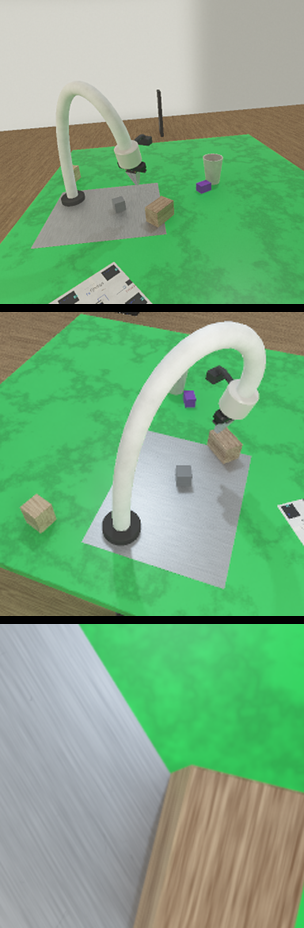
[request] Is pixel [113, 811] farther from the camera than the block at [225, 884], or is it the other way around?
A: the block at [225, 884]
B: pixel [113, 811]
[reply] B
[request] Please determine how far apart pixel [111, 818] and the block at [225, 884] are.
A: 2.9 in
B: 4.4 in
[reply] A
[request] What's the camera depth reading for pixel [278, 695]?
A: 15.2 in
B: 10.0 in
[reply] B
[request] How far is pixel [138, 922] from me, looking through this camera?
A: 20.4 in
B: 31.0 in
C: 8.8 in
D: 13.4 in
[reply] C
